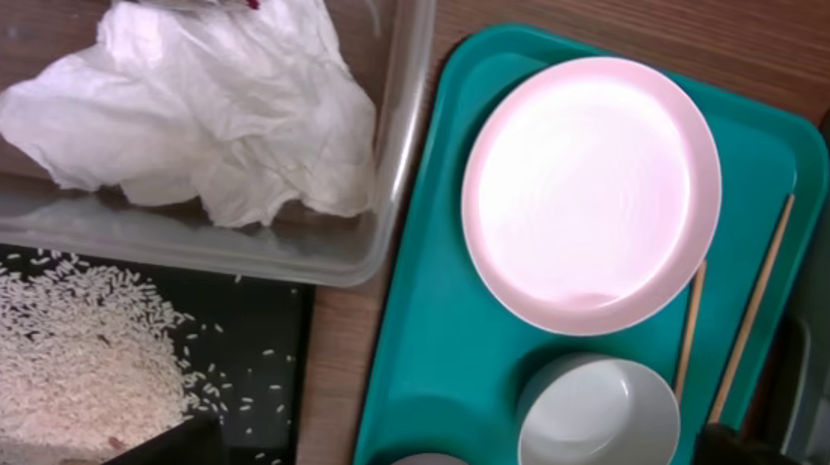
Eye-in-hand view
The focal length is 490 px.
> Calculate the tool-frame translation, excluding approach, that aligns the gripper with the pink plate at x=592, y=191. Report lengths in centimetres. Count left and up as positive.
(-9.1, -3.0)
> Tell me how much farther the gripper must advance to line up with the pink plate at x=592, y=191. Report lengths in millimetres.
261
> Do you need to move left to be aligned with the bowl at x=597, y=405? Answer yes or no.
no
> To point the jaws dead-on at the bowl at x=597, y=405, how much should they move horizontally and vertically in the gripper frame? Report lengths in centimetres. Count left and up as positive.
(-10.3, -18.5)
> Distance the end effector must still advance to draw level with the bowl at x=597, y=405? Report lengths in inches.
8.6
